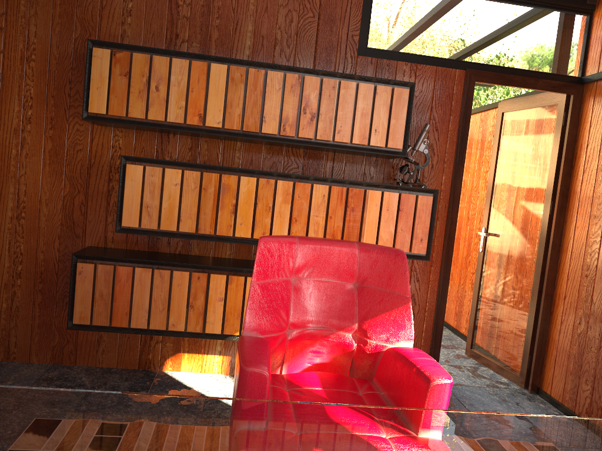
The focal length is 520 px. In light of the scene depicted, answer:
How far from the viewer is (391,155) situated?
275cm

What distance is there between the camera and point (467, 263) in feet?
14.7

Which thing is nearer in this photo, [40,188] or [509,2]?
[40,188]

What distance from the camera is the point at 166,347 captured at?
9.85 feet

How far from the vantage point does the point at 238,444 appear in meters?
1.02

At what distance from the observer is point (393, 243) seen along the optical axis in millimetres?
2799

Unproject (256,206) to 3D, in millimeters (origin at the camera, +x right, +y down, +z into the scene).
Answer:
(-233, -99, 2697)

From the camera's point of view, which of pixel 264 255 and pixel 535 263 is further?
pixel 535 263

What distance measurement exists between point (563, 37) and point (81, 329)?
126 inches

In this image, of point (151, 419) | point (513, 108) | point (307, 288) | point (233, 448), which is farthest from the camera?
point (513, 108)

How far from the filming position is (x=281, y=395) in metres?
1.69

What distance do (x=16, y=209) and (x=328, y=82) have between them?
182 centimetres

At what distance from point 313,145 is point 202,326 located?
110 cm

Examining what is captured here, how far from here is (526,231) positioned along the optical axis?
3.45m

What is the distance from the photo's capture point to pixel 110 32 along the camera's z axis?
281cm

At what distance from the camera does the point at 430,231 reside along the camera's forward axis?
9.23 ft

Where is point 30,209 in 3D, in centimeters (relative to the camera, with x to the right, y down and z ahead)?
(-148, -9, 285)

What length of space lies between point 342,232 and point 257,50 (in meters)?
1.12

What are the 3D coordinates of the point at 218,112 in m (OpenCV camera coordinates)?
(-0.41, -0.57, 2.61)

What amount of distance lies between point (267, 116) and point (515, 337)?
2223 mm

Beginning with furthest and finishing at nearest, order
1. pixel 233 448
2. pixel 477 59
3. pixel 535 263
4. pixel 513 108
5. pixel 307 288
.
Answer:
pixel 513 108
pixel 535 263
pixel 477 59
pixel 307 288
pixel 233 448

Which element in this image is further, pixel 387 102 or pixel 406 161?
pixel 406 161

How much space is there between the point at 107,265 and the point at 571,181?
2.71m
